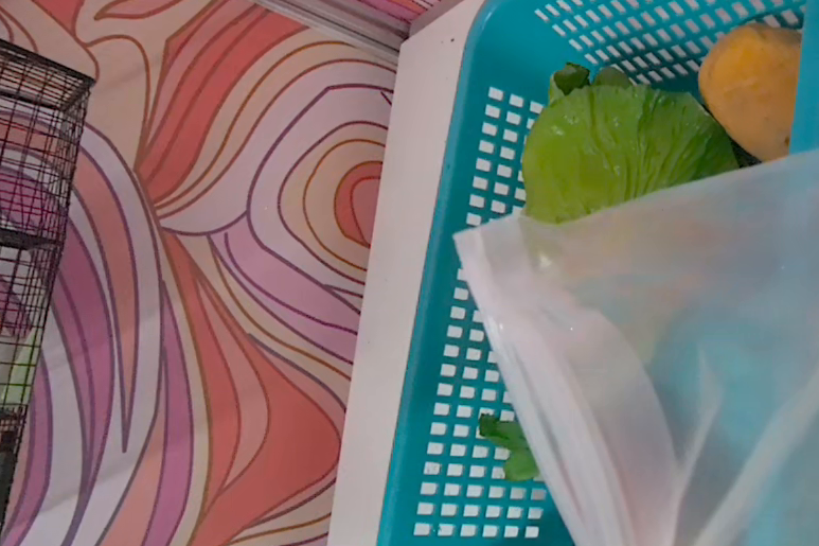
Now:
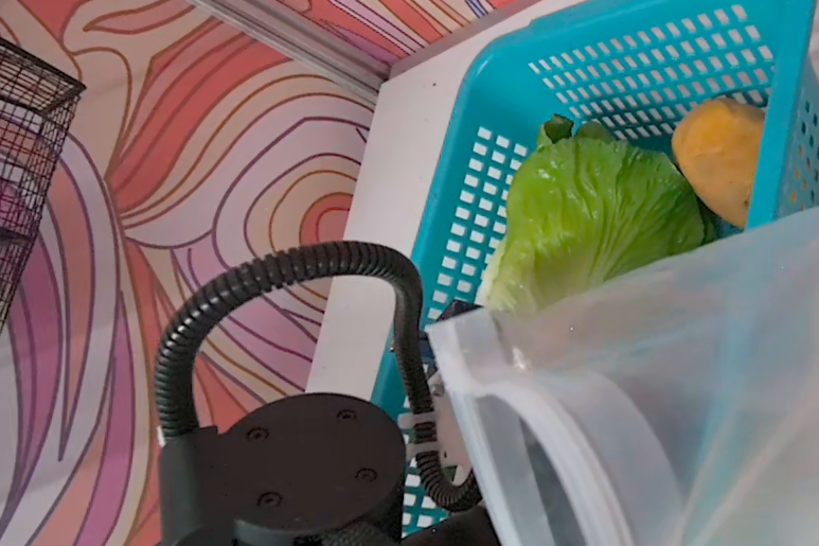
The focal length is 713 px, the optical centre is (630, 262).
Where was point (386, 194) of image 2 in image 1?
[412, 161]
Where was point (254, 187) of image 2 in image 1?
[284, 163]
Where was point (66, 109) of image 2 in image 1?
[79, 106]
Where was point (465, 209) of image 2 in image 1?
[482, 178]
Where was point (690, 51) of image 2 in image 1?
out of view
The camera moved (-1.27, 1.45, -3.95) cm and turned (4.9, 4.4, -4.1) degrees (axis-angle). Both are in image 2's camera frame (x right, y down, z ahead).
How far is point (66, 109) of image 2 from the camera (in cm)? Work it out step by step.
Same point in image 1: (79, 106)
Lens distortion: small, but non-square pixels can throw off triangulation
Depth ≈ 55.6 cm
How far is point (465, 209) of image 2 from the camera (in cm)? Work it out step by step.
Same point in image 1: (482, 178)
Lens distortion: small
Without the rotation = (482, 178) rotated by (-4.9, -4.4, 4.1) degrees = (429, 226)
Shift in x = 429 − 465 = -36 px
Pixels from centre = 429 − 630 = -201 px
Depth = (focal length × move right − pixels from centre × move ahead) / shift = (713 × (-1.27) − (-201) × (-3.95)) / (-36) = (-905.51 − 793.95) / (-36) = -1699.46 / (-36) = 47.2 cm
